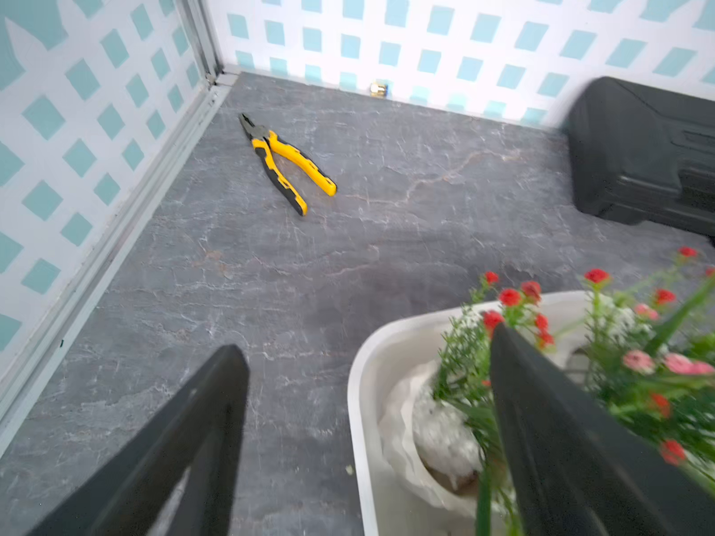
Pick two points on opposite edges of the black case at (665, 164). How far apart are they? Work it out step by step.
Actual size: about 17.7 cm
Edges: (653, 221), (682, 94)
Size in the image = sqrt((682 - 653)^2 + (221 - 94)^2) = 130 px
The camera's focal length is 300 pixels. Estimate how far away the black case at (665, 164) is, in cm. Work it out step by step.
Distance = focal length * actual size / size in the image = 300 * 17.7 / 130 = 40.8 cm
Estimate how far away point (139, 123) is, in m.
0.430
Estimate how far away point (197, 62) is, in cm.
51.2
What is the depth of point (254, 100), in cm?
53.7
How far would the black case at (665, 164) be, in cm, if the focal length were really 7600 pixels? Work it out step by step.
Distance = focal length * actual size / size in the image = 7600 * 17.7 / 130 = 1034.8 cm
